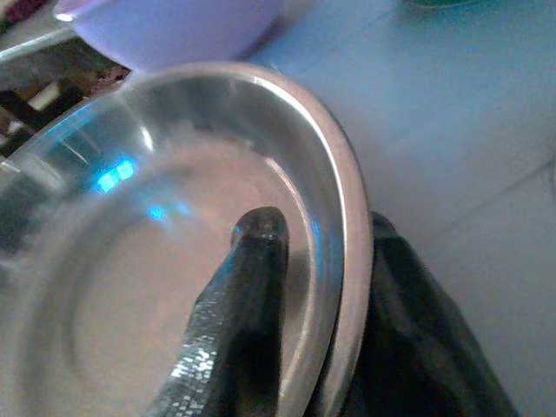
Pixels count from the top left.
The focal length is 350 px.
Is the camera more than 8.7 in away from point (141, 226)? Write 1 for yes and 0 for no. 0
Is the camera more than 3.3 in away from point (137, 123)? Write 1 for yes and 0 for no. 1
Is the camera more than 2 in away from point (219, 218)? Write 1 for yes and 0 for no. 1
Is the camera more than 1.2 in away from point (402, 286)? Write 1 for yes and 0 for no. 1
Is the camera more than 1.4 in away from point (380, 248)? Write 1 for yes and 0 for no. 1
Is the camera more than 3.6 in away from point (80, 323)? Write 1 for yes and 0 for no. 1
